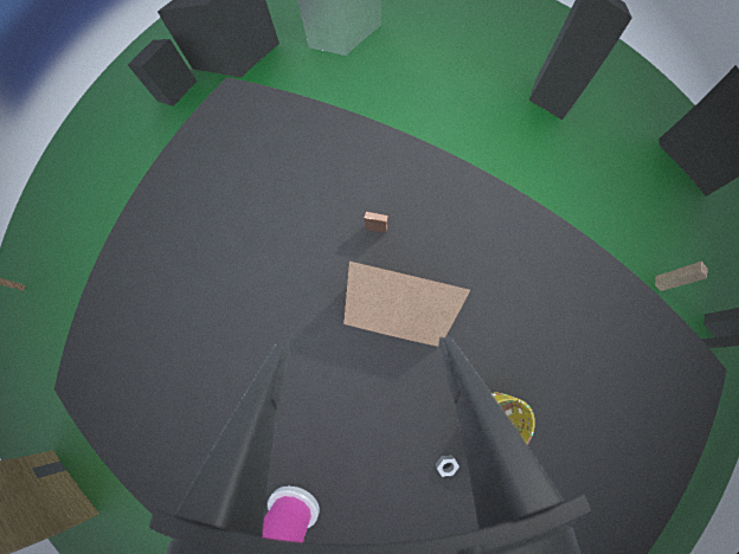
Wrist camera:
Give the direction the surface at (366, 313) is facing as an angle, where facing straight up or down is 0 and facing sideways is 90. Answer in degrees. 56°
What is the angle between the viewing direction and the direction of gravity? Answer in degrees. 12°
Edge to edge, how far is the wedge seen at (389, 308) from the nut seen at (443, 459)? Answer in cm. 19.0 cm
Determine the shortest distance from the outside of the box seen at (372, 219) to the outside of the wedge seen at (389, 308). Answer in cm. 8.6 cm
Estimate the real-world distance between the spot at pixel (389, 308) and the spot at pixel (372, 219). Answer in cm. 13.8 cm
